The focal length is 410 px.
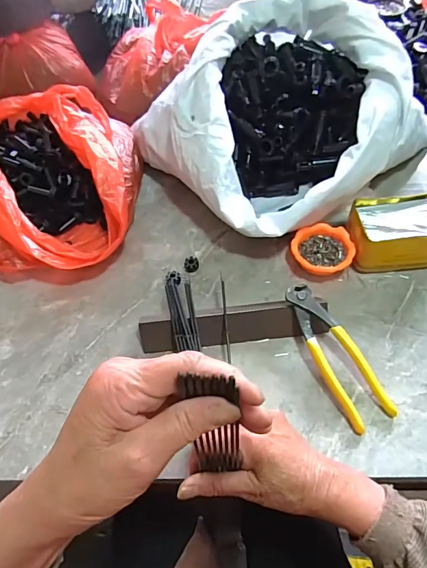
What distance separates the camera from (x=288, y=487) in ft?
1.087

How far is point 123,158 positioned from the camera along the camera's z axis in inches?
23.79

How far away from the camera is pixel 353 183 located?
1.683 feet

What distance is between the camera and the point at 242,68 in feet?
2.023

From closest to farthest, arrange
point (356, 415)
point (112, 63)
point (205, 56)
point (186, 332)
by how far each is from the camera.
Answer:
point (356, 415), point (186, 332), point (205, 56), point (112, 63)

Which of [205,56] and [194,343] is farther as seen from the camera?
[205,56]

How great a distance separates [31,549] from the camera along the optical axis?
21.2cm

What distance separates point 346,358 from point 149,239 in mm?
309

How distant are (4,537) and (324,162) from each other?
52.4cm

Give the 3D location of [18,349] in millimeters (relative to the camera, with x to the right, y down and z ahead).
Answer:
(-233, 78, 479)

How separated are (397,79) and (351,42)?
0.332 ft

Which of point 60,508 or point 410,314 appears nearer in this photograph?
point 60,508

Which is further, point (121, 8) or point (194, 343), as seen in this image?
point (121, 8)

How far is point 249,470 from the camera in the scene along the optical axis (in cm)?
34.2

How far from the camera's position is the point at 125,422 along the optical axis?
0.206 metres

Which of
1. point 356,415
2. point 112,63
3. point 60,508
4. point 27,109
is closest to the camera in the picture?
point 60,508

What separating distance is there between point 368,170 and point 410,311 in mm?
182

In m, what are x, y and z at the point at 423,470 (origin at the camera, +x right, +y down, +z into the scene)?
(0.200, 0.178, 0.384)

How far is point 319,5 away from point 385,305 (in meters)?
0.451

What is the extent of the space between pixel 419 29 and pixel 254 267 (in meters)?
0.658

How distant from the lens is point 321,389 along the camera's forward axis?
0.436 m

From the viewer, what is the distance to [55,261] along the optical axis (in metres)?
0.513

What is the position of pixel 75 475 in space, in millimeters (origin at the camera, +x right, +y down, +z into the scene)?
(-69, 95, 198)
